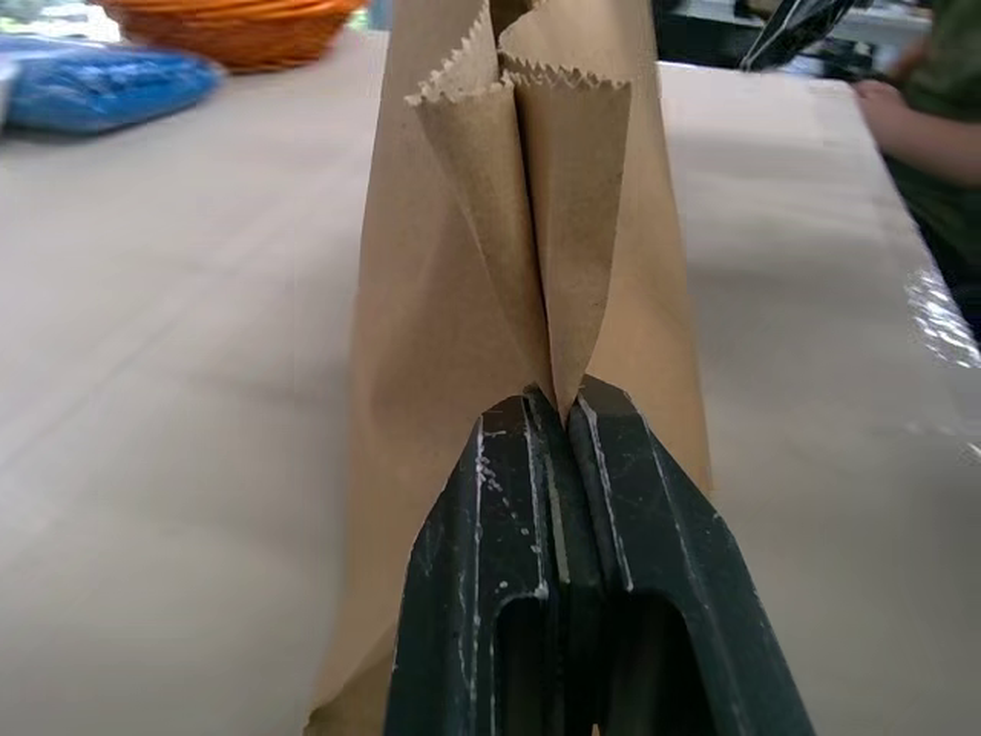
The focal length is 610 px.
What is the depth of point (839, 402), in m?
0.250
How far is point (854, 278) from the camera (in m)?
0.335
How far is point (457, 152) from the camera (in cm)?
6.7
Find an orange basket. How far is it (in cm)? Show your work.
Position in the image: (247, 34)
Endpoints: (127, 36), (331, 36)
Size in the image = 331 - 127 = 204 px
Physical size: about 18.1 cm
Distance = focal length * physical size / size in the image = 610 * 18.1 / 204 = 54.1 cm
